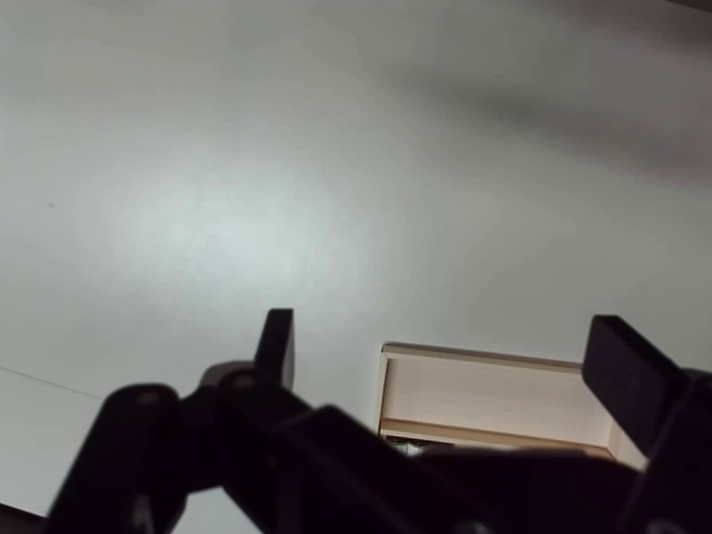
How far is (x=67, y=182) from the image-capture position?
57.3 cm

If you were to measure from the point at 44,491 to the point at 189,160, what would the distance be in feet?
1.44

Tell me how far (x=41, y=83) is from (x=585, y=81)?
0.55m

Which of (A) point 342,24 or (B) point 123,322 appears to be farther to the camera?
(B) point 123,322

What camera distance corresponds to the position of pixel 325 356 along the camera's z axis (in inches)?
23.36

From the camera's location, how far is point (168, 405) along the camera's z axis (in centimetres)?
10.5

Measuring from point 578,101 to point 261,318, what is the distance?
1.268 ft

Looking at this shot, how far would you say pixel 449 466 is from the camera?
0.298 ft

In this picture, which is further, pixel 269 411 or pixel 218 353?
pixel 218 353

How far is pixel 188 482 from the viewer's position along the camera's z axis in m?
0.11

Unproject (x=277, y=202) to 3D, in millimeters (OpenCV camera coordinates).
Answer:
(-82, -67, 564)

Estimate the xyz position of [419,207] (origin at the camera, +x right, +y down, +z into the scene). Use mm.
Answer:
(64, -61, 556)

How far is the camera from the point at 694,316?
55.7 centimetres

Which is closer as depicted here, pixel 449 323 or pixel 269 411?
pixel 269 411

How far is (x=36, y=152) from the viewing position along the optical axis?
56.9 centimetres

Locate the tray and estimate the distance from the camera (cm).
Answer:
(493, 389), 58.2 cm

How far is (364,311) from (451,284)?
96mm

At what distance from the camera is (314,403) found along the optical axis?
604mm
